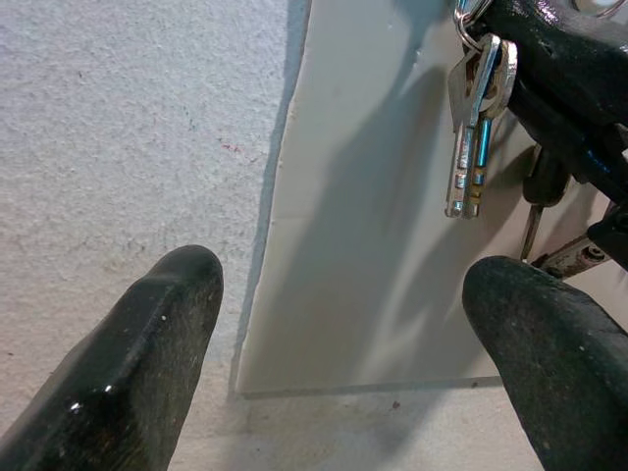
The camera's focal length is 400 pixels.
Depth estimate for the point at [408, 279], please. 18.9 cm
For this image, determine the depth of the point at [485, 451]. 27.3 cm
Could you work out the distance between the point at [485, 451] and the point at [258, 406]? 17.6 cm
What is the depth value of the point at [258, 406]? 19.3 cm
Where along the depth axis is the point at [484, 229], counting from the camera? 19.1 cm
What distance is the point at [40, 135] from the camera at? 12.4 cm
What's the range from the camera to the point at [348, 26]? 13.8 cm
